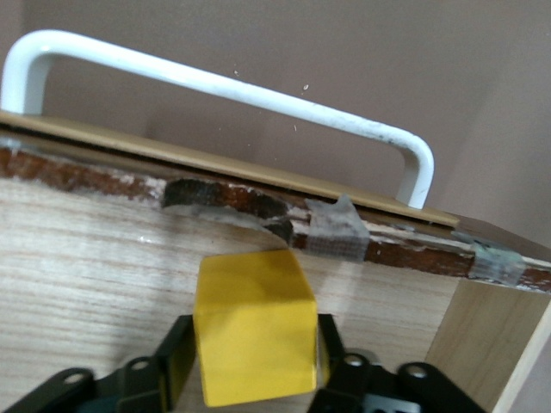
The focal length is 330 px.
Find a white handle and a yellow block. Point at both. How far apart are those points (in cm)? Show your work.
White handle: at (225, 82), depth: about 12.1 cm
Yellow block: at (254, 330), depth: about 13.0 cm
Offset in the image plane: about 9.4 cm
Depth offset = 13.0 - 12.1 = 0.9 cm
Distance = sqrt(offset in the image plane^2 + depth offset^2) = sqrt(9.4^2 + 0.9^2) = 9.4 cm
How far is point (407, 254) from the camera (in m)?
0.110
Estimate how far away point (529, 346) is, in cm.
15.7
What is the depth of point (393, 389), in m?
0.105
